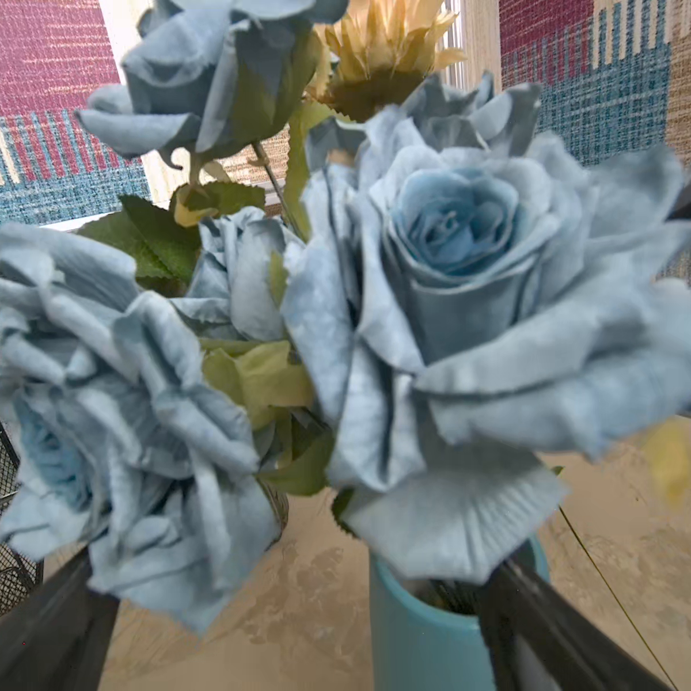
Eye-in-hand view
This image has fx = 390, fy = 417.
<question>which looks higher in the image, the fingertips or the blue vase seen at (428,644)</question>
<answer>The fingertips</answer>
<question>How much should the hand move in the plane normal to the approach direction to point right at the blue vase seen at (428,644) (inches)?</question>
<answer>Right by 1.9in / down by 2.9in</answer>
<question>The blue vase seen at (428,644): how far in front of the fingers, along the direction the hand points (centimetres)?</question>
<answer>Around 1.8cm</answer>
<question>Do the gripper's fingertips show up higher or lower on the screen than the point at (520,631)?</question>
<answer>Higher</answer>
